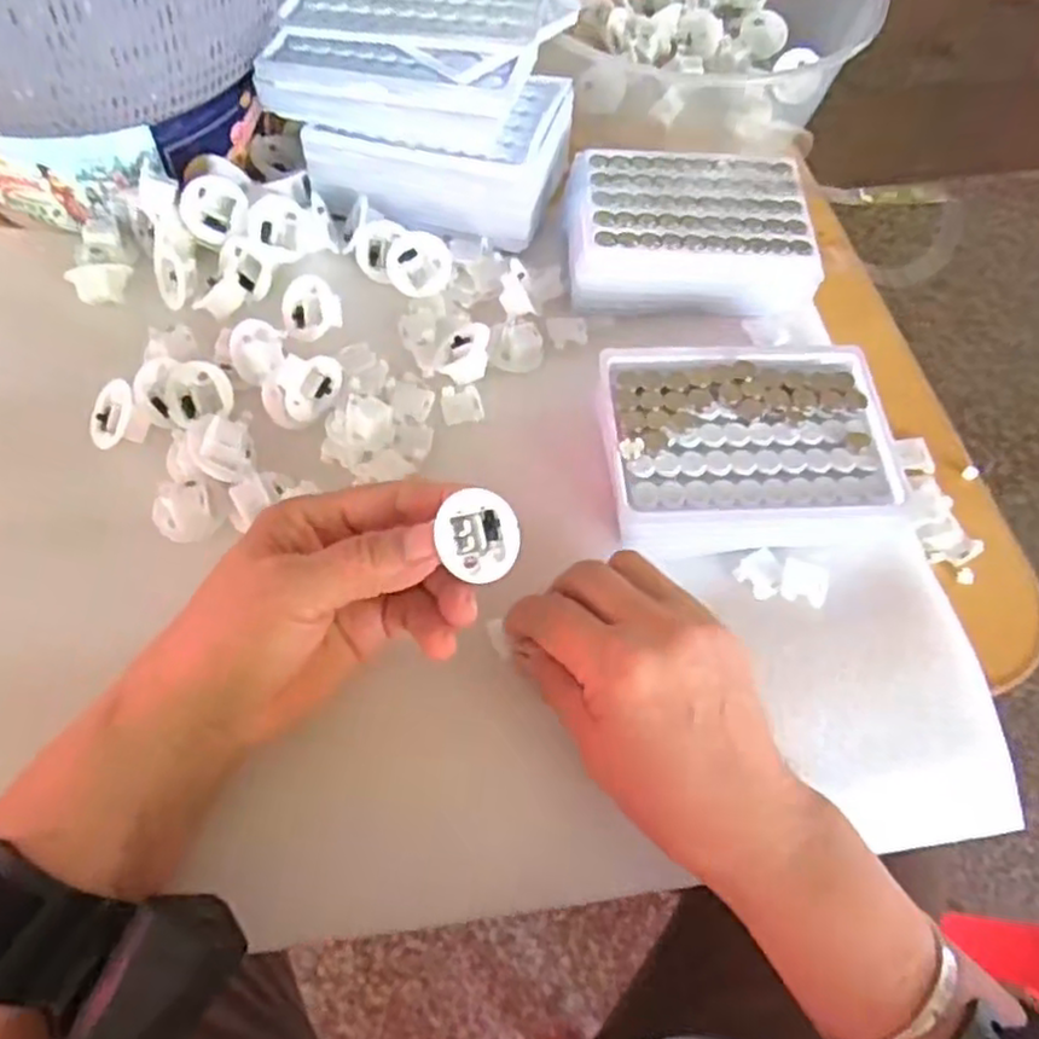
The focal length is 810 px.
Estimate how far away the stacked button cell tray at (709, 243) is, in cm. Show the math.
Endpoints: (565, 229), (815, 237)
Physical span ≈ 13.9 cm
Span in the image = √((815 − 565)² + (237 − 229)²) = 250 px
Distance from the camera = focal length × physical span / span in the image = 810 × 13.9 / 250 = 45.0 cm
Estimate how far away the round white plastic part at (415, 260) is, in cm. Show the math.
Endpoints: (385, 265), (453, 265)
Physical span ≈ 3.6 cm
Span in the image = 453 − 385 = 68 px
Distance from the camera = focal length × physical span / span in the image = 810 × 3.6 / 68 = 42.9 cm
